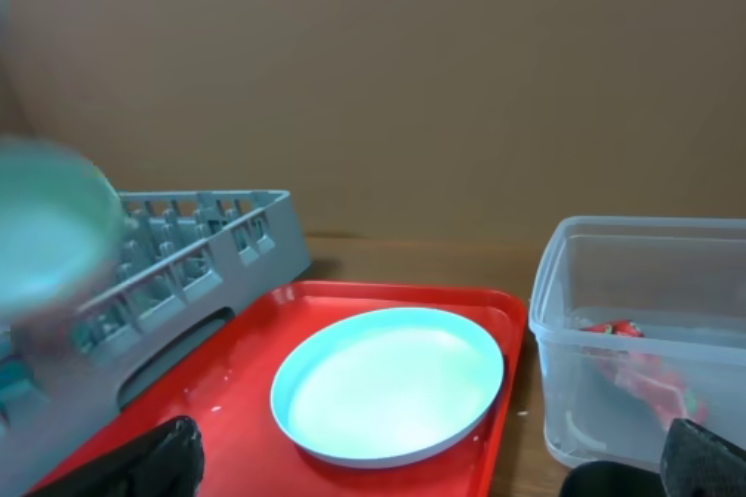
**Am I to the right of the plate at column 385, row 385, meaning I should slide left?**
Yes.

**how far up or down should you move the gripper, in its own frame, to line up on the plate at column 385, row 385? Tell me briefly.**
It's 183 mm down.

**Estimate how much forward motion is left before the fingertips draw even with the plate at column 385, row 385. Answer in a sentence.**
Projected onto the approach axis, the distance from the fingertips to the plate at column 385, row 385 comes to 246 mm.

